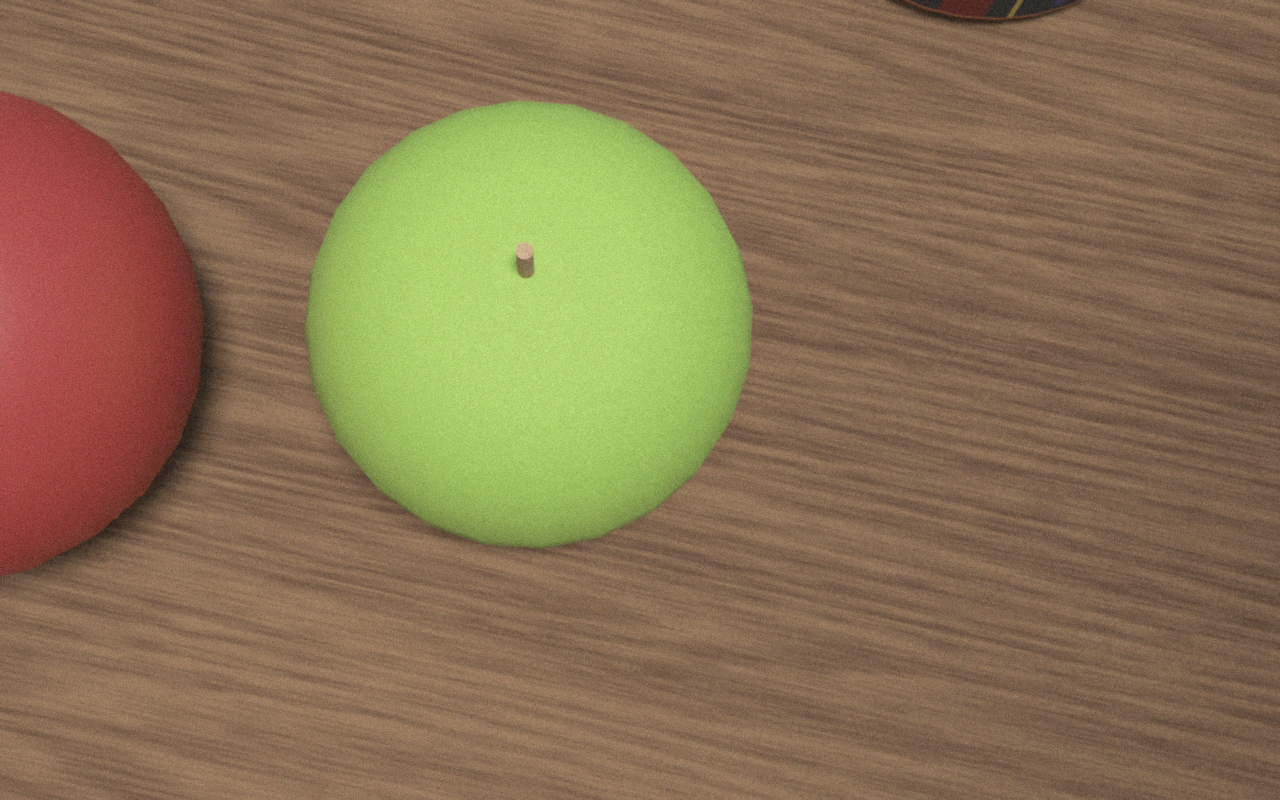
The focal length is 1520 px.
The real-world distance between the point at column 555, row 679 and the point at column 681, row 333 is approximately 3 in.
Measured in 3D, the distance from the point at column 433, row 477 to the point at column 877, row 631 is 4 in.
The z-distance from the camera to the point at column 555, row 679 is 11 in.
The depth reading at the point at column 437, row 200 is 9 in.
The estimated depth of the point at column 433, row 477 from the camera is 9 in.
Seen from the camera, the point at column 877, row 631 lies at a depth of 11 in.
